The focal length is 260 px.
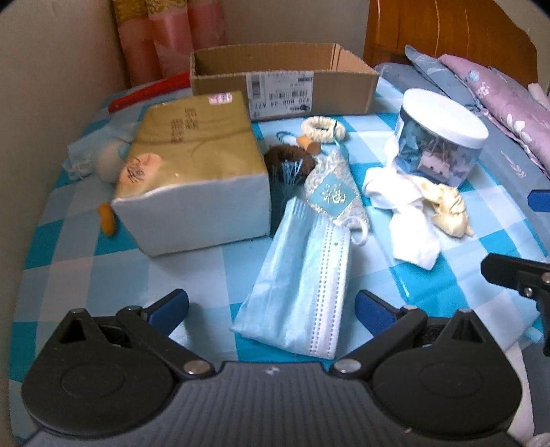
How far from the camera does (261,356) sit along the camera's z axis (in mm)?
135

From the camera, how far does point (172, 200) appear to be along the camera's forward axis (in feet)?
0.457

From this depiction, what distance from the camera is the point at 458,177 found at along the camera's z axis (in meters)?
0.207

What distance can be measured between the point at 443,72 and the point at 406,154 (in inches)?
36.60

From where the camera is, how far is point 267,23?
0.857 meters

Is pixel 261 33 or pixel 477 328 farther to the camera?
pixel 261 33

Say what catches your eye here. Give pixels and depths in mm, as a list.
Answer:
- mask pack (299, 289): 136 mm
- blue-and-white checked tablecloth (193, 272): 169 mm
- white lid (446, 115): 184 mm
- open brown cardboard box (282, 81): 248 mm
- knotted cream cloth (447, 210): 176 mm
- gold-wrapped tissue pack (193, 169): 142 mm

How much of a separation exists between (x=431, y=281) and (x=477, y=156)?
14.4cm

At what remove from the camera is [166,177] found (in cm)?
13.8

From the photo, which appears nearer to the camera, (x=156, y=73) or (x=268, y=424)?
(x=268, y=424)

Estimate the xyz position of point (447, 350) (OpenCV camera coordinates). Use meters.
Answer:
(0.050, 0.034, 0.055)

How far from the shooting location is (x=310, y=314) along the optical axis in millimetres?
128

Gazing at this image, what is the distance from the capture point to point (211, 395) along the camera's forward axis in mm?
48

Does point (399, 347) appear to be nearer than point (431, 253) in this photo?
Yes

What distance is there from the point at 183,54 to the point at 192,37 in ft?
0.327

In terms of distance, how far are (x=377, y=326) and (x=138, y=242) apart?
155 millimetres

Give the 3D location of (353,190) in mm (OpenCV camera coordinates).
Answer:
(63, -31, 190)

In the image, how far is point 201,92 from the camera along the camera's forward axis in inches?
9.30
